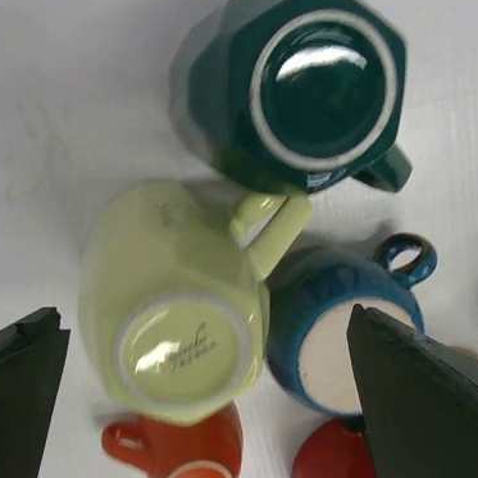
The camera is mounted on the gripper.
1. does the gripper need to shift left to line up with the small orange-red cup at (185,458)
yes
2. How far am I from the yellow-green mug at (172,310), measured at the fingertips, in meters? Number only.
0.025
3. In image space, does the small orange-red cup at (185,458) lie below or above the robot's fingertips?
below
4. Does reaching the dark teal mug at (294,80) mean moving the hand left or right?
right
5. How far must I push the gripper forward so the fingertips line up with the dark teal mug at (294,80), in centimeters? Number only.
5.8
